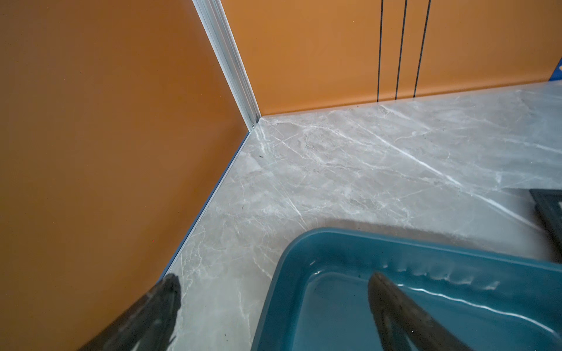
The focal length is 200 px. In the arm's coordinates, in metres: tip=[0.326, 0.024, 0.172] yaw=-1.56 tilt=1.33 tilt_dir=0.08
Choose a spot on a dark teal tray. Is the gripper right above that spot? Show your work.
Dark teal tray: at (492, 296)
Spot straight below the gripper: below the image
Gap right in the image ≈ 0.154 m
Gap up in the image ≈ 0.021 m
Image right, in the arm's axes = (cos(yaw), sin(yaw)) = (cos(-1.56), sin(-1.56)) = (0.011, -1.000)
Image up, in the arm's axes = (-sin(yaw), cos(yaw)) = (1.000, 0.011)
Move = gap right × image right + gap up × image up = 0.154 × (0.011, -1.000) + 0.021 × (1.000, 0.011) = (0.023, -0.154) m
Goal = tip + move = (0.326, 0.024) + (0.023, -0.154) = (0.349, -0.130) m
Length of the move = √(0.023² + (-0.154)²) = 0.156 m
Lined up (within 0.02 m)? 0.156 ≥ 0.02, so no
